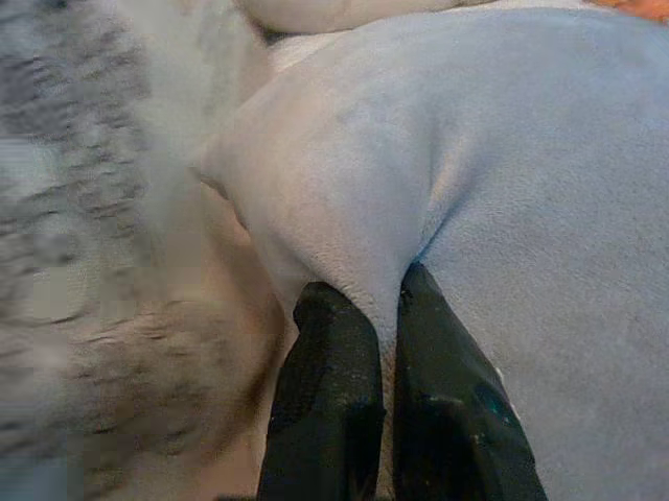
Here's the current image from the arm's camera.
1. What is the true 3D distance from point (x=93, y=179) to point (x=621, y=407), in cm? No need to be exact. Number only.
21
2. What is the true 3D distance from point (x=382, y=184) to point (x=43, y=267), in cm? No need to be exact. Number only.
13
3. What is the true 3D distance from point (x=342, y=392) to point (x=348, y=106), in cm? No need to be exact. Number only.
8
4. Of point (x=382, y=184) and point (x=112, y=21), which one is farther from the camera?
point (x=112, y=21)
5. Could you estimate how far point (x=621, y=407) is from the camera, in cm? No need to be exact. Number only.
8
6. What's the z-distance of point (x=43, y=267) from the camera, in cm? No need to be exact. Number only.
15
